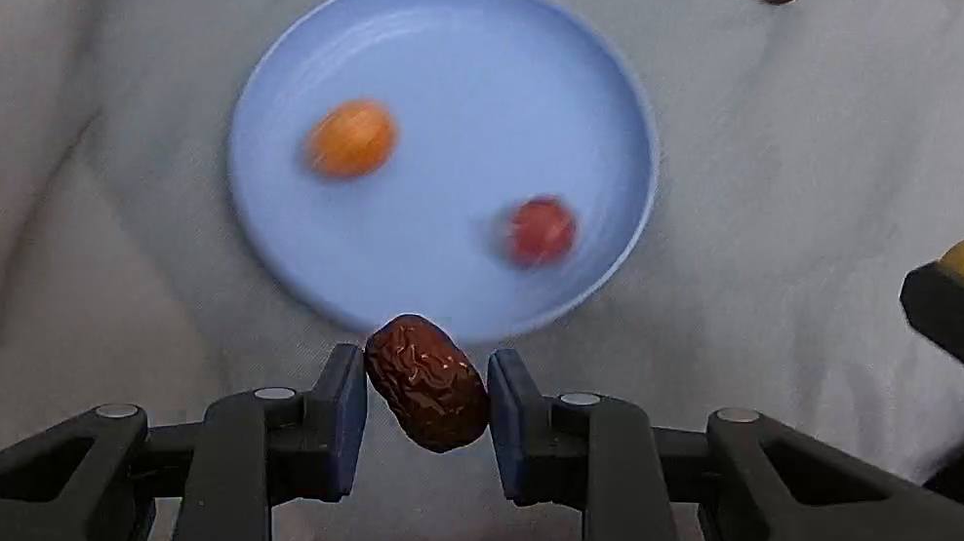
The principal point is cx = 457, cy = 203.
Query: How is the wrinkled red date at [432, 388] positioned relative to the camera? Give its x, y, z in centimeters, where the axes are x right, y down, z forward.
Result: (0.0, 3.8, 13.5)
